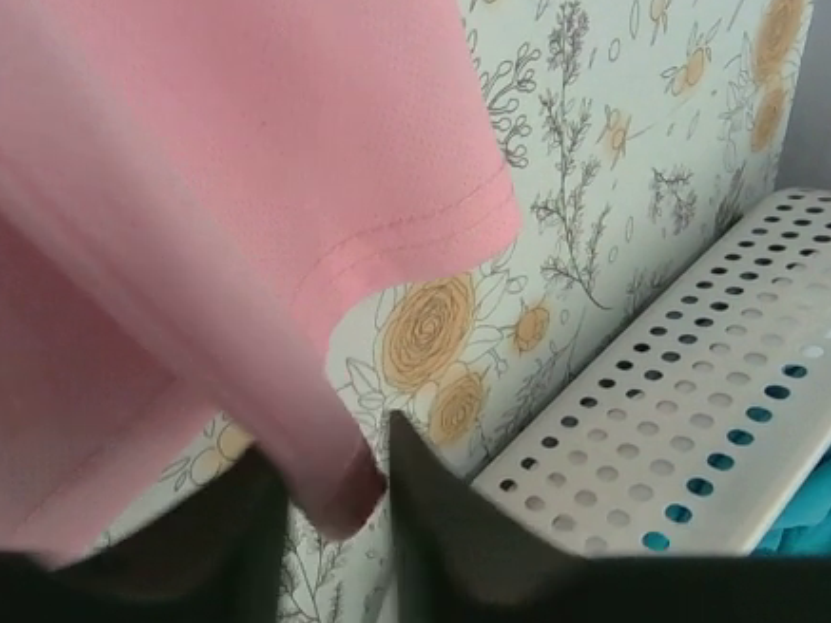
Along the viewing direction, how far away is the white slatted laundry basket at 725,378? Answer in a sentence.
I'd estimate 9.7 in.
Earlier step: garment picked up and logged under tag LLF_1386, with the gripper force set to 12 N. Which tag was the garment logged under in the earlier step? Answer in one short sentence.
The garment was logged under tag LLF_1386.
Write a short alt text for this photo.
Gripper holding pink cloth over a floral surface
Which side would I find the white slatted laundry basket at 725,378 on relative to my fingers, left or right? Tell me briefly.
Hmm, right.
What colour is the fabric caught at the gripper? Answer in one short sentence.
The fabric is pink.
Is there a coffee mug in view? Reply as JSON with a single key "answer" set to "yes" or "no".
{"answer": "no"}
